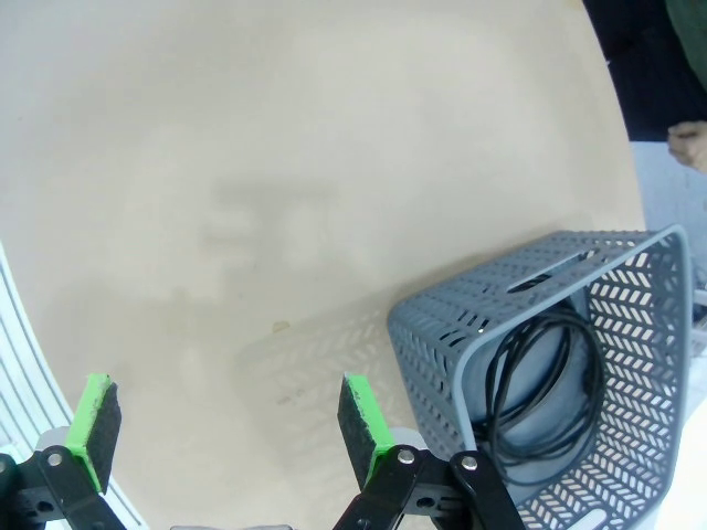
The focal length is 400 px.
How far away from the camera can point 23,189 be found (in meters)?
0.215

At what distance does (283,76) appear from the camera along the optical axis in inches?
10.33

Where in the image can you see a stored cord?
[554, 388]

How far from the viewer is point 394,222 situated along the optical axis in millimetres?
283

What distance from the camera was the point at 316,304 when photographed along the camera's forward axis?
297 millimetres

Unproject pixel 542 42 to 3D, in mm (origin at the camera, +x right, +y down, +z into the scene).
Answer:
(151, -182, 248)

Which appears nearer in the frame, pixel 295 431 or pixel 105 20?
pixel 105 20

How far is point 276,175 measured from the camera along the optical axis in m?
0.273

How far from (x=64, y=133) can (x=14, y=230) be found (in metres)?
0.078

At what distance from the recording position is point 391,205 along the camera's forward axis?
0.927 feet

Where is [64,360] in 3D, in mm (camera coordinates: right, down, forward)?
(-207, 61, 241)

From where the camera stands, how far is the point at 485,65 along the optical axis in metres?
0.257

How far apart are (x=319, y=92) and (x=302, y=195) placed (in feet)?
0.259

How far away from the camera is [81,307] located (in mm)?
242

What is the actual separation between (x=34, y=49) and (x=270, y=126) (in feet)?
0.665

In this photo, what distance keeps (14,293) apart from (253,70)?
0.240 m
